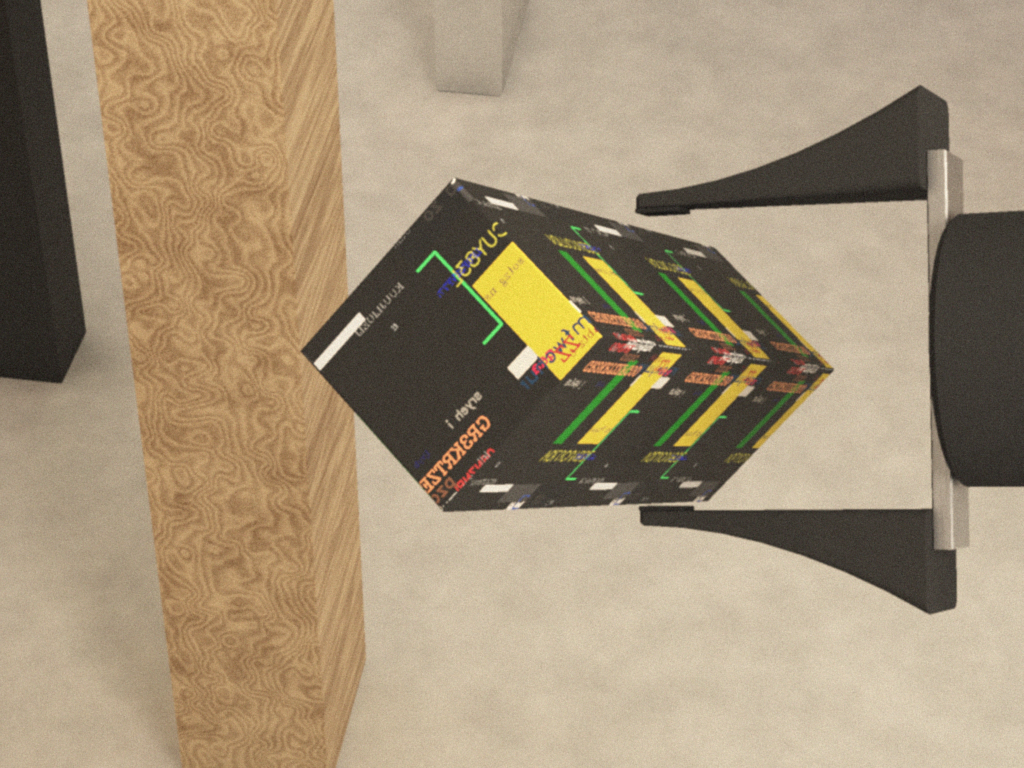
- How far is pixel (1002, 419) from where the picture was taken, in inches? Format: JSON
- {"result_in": 26.2}
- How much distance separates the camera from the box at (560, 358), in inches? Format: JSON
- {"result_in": 24.9}
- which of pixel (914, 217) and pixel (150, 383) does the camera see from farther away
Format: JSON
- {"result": "pixel (914, 217)"}
